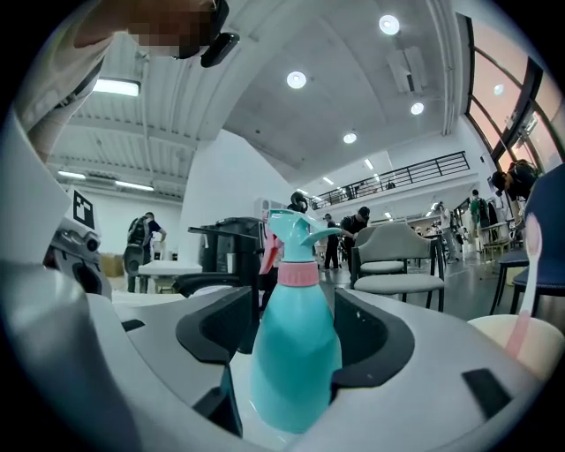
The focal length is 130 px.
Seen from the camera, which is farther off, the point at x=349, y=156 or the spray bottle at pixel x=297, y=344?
My answer is the point at x=349, y=156.
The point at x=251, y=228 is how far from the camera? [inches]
The point at x=251, y=228 sits about 62.1 in away.
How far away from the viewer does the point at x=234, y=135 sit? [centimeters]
Depth: 301.8 cm.
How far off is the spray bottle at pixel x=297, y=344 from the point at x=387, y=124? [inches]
It comes to 285.0 in.
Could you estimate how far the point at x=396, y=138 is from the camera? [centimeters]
That's 409.1 cm.
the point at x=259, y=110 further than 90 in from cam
Yes.
